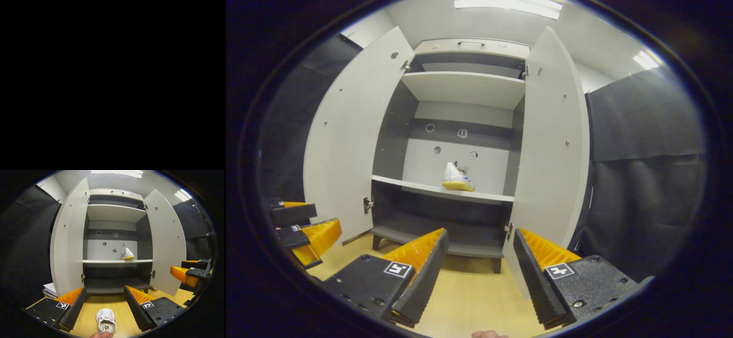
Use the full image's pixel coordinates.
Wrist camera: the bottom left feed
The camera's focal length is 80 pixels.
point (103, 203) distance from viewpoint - 54.3 cm
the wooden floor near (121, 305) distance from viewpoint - 36.0 cm
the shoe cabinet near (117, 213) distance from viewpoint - 53.4 cm
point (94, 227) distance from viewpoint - 66.6 cm
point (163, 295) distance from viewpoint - 39.8 cm
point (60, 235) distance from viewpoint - 16.1 cm
